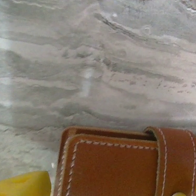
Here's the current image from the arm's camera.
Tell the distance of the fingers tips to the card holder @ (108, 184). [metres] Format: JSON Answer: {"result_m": 0.010}
